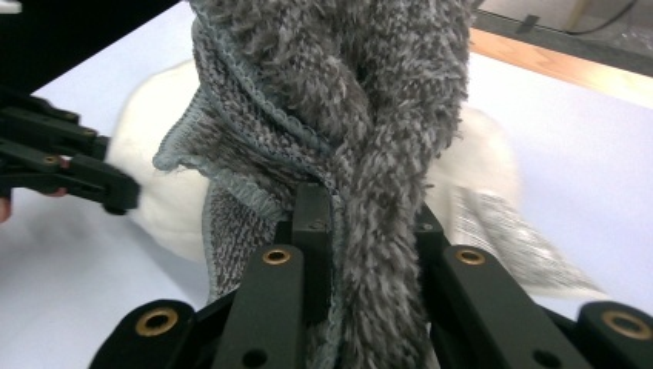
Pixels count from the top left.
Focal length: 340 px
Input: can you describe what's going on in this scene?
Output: a black gripper is holding up a fuzzy grey cloth in front of the camera. behind it there's a rounded white object on a pale tabletop, and another black gripper reaches in from the left.
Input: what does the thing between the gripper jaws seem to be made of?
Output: soft, fuzzy fabric
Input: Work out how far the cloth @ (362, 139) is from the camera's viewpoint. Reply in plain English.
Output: Its depth is about 9.0 cm.
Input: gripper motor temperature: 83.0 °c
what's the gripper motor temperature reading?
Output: 83.0 °c
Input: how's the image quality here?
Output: it's bright enough to see things clearly, but the picture is a bit soft and grainy.
